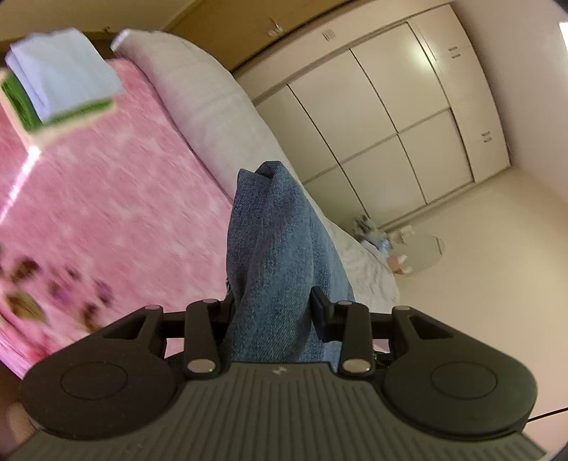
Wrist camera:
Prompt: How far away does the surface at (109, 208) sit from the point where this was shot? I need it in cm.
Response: About 51.8 centimeters

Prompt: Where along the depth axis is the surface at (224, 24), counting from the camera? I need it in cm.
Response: About 166.4 centimeters

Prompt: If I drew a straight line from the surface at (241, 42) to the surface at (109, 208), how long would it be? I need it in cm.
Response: About 188.0 centimeters

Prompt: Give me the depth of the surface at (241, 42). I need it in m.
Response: About 1.697 meters

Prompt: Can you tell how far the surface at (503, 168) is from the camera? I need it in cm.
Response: About 216.7 centimeters

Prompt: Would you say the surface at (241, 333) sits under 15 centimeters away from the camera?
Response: Yep

